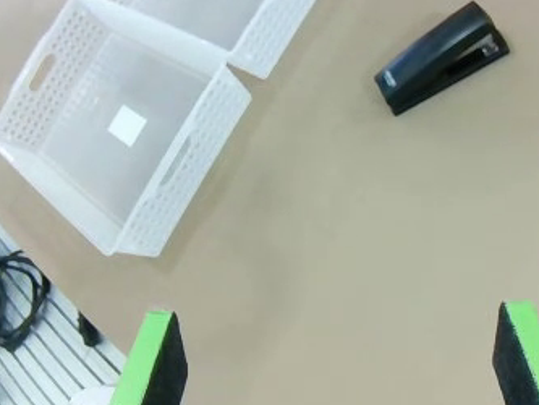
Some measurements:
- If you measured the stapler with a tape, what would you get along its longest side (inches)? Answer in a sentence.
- That's around 4.4in.
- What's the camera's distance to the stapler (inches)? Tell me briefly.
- Roughly 18.9in.
